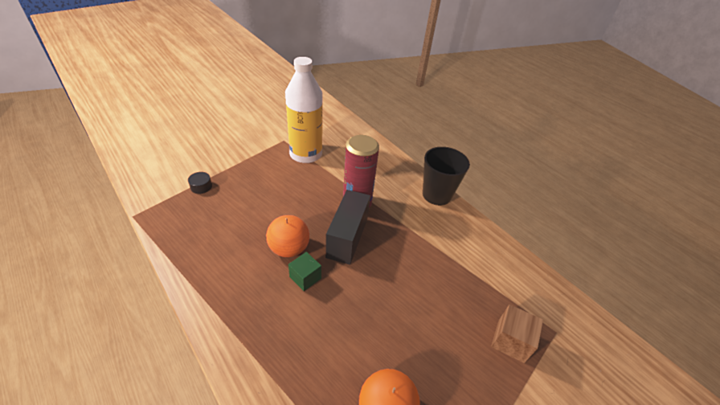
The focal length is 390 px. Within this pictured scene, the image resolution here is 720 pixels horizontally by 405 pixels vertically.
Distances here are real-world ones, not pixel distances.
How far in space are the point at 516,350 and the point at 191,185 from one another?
0.57 meters

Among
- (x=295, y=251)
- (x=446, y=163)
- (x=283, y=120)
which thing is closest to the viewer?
(x=295, y=251)

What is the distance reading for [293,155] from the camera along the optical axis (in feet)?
2.53

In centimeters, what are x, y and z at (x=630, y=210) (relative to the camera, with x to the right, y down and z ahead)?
(138.0, 4.3, 197.9)

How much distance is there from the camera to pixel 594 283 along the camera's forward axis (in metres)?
1.64

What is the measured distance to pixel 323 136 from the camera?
842mm

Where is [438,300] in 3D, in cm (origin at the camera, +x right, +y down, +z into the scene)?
(11.6, 14.6, 57.3)

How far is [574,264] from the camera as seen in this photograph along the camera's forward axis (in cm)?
170.5

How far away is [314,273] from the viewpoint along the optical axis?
56.0 centimetres

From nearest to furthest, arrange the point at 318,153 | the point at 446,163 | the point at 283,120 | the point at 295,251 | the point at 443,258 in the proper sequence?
1. the point at 295,251
2. the point at 443,258
3. the point at 446,163
4. the point at 318,153
5. the point at 283,120

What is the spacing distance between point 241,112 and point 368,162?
422 mm

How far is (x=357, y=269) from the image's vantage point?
0.60 meters

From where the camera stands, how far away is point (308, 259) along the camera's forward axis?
568 millimetres

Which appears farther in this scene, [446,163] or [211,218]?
[446,163]

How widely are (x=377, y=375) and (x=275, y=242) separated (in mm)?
240

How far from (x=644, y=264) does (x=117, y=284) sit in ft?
7.25

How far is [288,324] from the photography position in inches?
20.90

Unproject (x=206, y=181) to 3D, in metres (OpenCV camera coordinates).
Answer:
(-0.271, -0.038, 0.687)

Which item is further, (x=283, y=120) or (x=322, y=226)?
(x=283, y=120)

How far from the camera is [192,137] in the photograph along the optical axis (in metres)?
0.81

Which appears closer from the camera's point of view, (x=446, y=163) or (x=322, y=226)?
(x=322, y=226)

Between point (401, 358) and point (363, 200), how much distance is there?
24.4 centimetres

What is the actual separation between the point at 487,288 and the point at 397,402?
0.26 m
